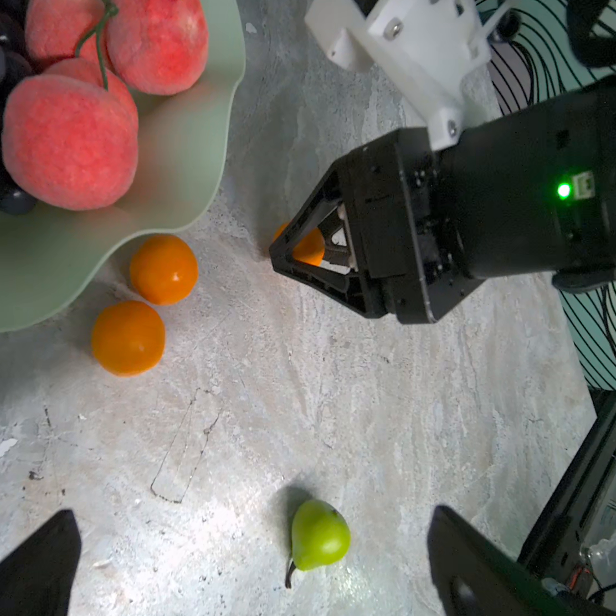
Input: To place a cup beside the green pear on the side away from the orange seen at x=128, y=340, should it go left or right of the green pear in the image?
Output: right
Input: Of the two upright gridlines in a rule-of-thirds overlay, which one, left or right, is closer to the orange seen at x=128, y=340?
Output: left
